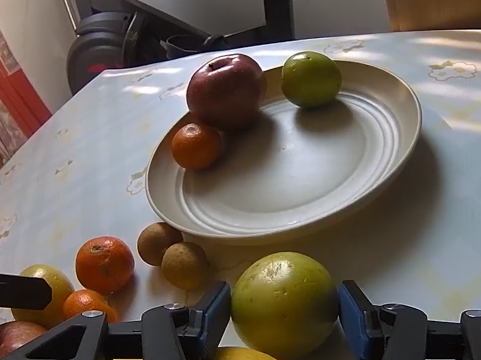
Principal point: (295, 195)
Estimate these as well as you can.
Could you estimate the x, y, z coordinates of the red apple relative to the camera? I'd like them in centimeters, and the axes are x right, y down, z forward.
-4.4, -8.3, 26.8

I need the 3D location of the mandarin in the camera's coordinate frame (x right, y down, z forward). What is it in centimeters?
-6.4, -4.1, 26.6

Tell me the x, y and z of the green lime as seen from the camera, in centimeters, with x right, y down, z forward.
2.0, -9.5, 27.6

